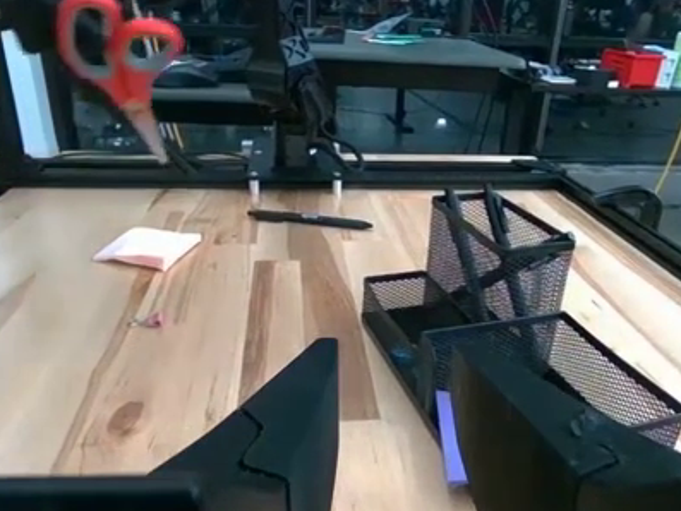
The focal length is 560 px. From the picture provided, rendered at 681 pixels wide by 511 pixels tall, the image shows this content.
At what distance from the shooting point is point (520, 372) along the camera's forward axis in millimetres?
86

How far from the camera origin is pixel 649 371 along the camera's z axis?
0.397 meters

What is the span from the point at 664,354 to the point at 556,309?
12.3cm

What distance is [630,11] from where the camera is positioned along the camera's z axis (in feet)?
11.505

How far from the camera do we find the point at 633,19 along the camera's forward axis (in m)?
3.520

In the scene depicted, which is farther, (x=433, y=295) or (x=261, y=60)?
(x=261, y=60)

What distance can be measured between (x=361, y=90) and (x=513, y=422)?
1.044m

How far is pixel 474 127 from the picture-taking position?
3.568m

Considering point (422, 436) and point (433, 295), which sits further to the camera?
point (433, 295)

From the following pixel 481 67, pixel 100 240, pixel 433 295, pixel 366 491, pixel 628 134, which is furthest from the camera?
pixel 628 134

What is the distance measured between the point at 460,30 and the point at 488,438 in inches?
60.11

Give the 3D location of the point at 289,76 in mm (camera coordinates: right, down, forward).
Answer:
(-60, -211, 658)

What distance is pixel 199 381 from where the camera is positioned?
14.56 inches

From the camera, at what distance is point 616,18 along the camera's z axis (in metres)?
3.529

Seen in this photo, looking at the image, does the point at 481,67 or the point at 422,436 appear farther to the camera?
the point at 481,67

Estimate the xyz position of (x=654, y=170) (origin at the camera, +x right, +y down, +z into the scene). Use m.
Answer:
(2.057, -0.555, 3.598)

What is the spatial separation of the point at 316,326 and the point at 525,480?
1.217 feet

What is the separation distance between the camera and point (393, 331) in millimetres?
394

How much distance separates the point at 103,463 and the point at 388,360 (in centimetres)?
19.3

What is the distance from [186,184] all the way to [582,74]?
211.4 cm

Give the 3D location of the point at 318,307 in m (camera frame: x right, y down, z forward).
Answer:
(-0.018, 0.044, 0.463)

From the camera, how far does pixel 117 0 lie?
36.0 cm

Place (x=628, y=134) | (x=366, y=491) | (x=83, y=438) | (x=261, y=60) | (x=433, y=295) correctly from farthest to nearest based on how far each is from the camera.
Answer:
1. (x=628, y=134)
2. (x=261, y=60)
3. (x=433, y=295)
4. (x=83, y=438)
5. (x=366, y=491)
